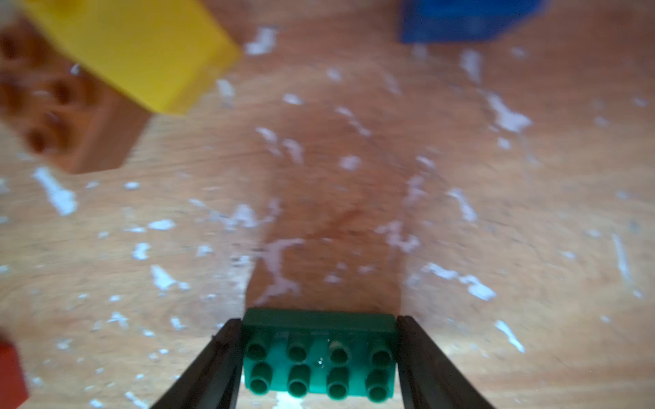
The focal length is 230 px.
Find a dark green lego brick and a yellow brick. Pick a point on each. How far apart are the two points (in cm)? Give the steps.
Dark green lego brick: pixel (319, 353), depth ≈ 9.3 cm
Yellow brick: pixel (141, 52), depth ≈ 6.3 cm
Difference across the image ≈ 10.8 cm
Depth difference = 9.3 - 6.3 = 3.0 cm
Distance = √(difference across the image² + depth difference²) = √(10.8² + 3.0²) = 11.2 cm
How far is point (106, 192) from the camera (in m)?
0.095
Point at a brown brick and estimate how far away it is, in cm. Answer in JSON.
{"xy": [71, 117], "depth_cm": 6.9}
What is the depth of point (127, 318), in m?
0.108
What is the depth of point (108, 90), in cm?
6.8
